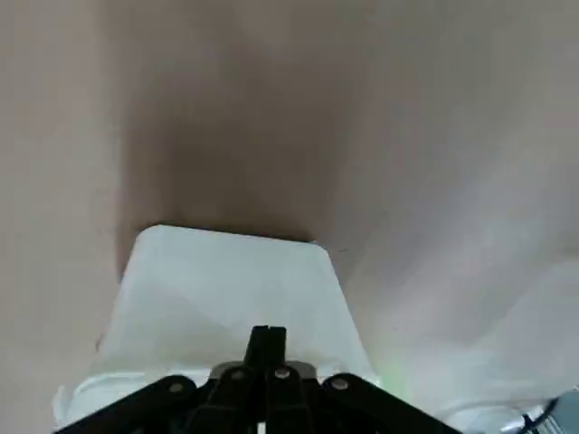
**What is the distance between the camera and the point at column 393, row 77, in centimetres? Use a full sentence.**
The point at column 393, row 77 lies at roughly 18.2cm from the camera.

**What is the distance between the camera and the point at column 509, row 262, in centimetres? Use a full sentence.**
The point at column 509, row 262 lies at roughly 31.6cm from the camera.

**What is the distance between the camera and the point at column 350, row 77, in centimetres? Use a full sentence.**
The point at column 350, row 77 lies at roughly 17.9cm from the camera.

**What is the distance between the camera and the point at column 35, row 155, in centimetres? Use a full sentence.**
The point at column 35, row 155 lies at roughly 18.1cm from the camera.

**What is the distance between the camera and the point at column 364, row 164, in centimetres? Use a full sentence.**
The point at column 364, row 164 lies at roughly 21.7cm from the camera.

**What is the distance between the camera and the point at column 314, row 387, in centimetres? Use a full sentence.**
The point at column 314, row 387 lies at roughly 10.9cm from the camera.

